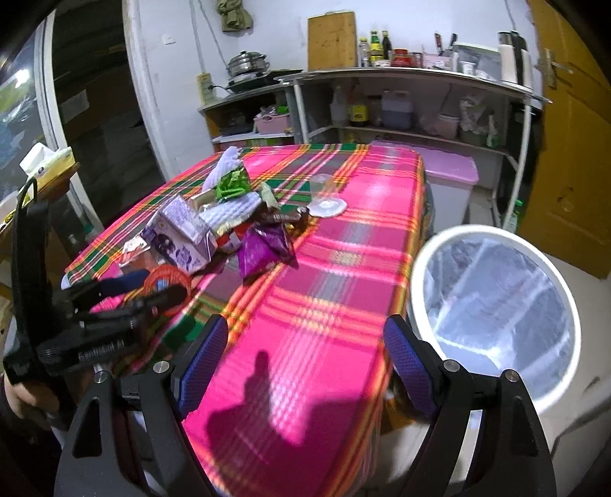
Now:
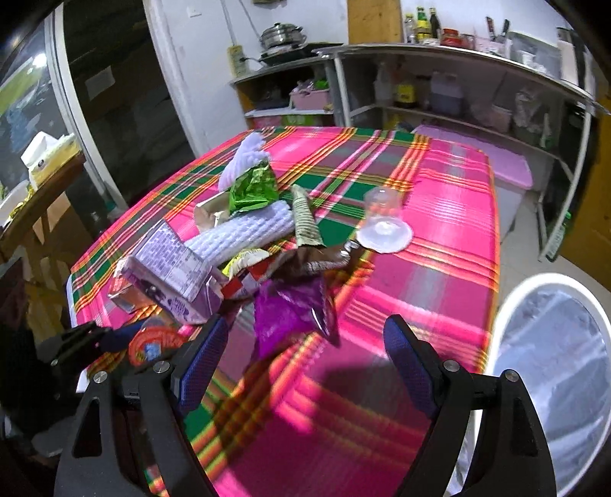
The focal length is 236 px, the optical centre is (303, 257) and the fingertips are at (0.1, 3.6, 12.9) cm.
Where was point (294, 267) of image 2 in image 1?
[264, 214]
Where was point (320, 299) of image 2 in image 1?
[283, 235]
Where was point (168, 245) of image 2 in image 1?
[183, 207]
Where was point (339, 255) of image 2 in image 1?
[294, 215]
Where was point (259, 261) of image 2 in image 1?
[241, 223]
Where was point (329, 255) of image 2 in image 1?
[286, 213]
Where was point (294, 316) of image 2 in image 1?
[266, 245]
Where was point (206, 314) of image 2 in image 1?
[205, 256]
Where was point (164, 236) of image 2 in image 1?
[180, 202]
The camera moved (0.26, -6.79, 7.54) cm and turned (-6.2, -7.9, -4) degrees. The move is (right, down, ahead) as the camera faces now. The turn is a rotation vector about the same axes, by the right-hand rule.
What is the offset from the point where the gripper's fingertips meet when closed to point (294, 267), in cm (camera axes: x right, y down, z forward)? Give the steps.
Match in image 1: (264, 214)
Lens distortion: small
Corrected for the turn = (264, 214) rotated by (6.2, 7.9, 4) degrees = (300, 186)
Shift in y = 186 - 267 = -81 px
Pixels from centre = 186 - 257 = -71 px
Depth = (focal length × move down - pixels from centre × move ahead) / shift = (236 × (-6.79) - (-71) × 7.54) / (-81) = (-1602.44 - (-535.34)) / (-81) = -1067.1 / (-81) = 13.2 cm
Right of the camera = (x - centre x) × depth / focal length = (294 - 303) × 13.2 / 236 = -0.5 cm
Down from the camera = (y - centre y) × depth / focal length = (267 - 257) × 13.2 / 236 = 0.6 cm
Offset = (right, down, depth) - fingertips = (-0.5, 0.6, 13.2) - (0.1, 3.6, 12.9) = (-0.6, -3.0, 0.3) cm
Between the fingers? no
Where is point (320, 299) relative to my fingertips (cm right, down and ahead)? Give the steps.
Match in image 1: (283, 235)
Lens distortion: small
Corrected for the turn = (283, 235) rotated by (6.2, 7.9, 4) degrees = (318, 209)
Shift in y = 209 - 299 = -90 px
Pixels from centre = 209 - 257 = -48 px
Depth = (focal length × move down - pixels from centre × move ahead) / shift = (236 × (-6.79) - (-48) × 7.54) / (-90) = (-1602.44 - (-361.92)) / (-90) = -1240.52 / (-90) = 13.8 cm
Right of the camera = (x - centre x) × depth / focal length = (320 - 303) × 13.8 / 236 = 1.0 cm
Down from the camera = (y - centre y) × depth / focal length = (299 - 257) × 13.8 / 236 = 2.5 cm
Offset = (right, down, depth) - fingertips = (1.0, 2.5, 13.8) - (0.1, 3.6, 12.9) = (0.9, -1.1, 0.9) cm
Between the fingers? maybe
